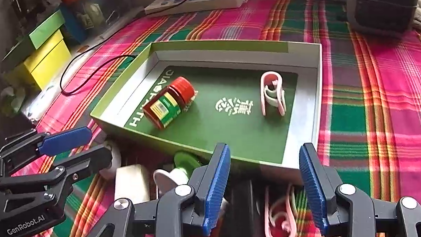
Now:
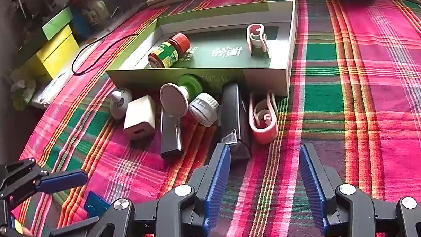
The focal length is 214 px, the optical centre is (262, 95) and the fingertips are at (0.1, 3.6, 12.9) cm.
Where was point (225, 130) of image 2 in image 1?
out of view
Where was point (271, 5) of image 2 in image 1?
[291, 46]
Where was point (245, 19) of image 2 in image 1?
[258, 58]
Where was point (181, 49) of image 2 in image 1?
[182, 100]
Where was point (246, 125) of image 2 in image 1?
[261, 233]
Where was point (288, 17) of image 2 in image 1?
[310, 62]
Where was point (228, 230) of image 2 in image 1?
out of view
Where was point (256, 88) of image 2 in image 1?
[273, 182]
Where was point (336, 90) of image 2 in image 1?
[364, 177]
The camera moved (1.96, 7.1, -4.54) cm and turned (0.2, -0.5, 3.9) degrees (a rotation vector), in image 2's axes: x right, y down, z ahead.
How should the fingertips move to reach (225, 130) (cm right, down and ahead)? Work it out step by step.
Same point in image 1: out of view, so can't triangulate
Estimated depth ≈ 15.7 cm
Right of the camera = (x − centre x) × depth ÷ focal length = (225 − 262) × 15.7 ÷ 214 = -2.7 cm
Down from the camera = (y − centre y) × depth ÷ focal length = (130 − 95) × 15.7 ÷ 214 = 2.6 cm
Offset = (right, down, depth) − fingertips = (-2.7, 2.6, 15.7) − (0.1, 3.6, 12.9) = (-2.8, -1.0, 2.8) cm
Between the fingers? no
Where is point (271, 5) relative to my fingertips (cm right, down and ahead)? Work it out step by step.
Same point in image 1: (291, 46)
Lens distortion: too large to triangulate
Estimated depth ≈ 28.5 cm
Right of the camera ≈ 1.3 cm
Down from the camera ≈ -12.8 cm
Offset = (right, down, depth) − fingertips = (1.3, -12.8, 28.5) − (0.1, 3.6, 12.9) = (1.2, -16.4, 15.6) cm
Between the fingers? no
